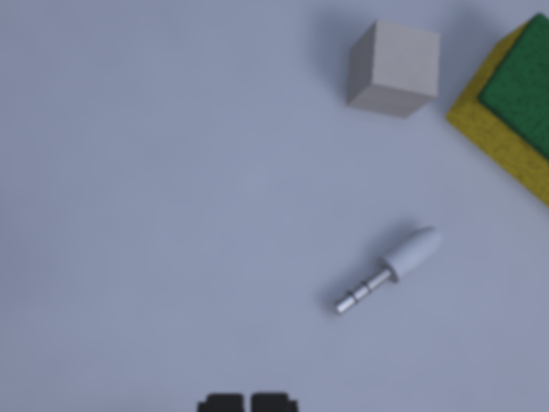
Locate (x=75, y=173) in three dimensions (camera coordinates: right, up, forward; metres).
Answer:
(-0.080, 0.013, 0.262)

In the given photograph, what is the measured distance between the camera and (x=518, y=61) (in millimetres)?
289

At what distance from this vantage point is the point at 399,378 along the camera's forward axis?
282 mm

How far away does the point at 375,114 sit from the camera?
30.3 centimetres

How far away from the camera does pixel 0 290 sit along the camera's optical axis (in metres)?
0.246

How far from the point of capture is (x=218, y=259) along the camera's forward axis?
27.1cm

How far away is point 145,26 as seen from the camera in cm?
28.1

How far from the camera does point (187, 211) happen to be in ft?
0.889

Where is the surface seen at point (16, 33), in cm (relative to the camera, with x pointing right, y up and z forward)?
(-10.6, 7.1, 26.6)

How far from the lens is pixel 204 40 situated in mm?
287
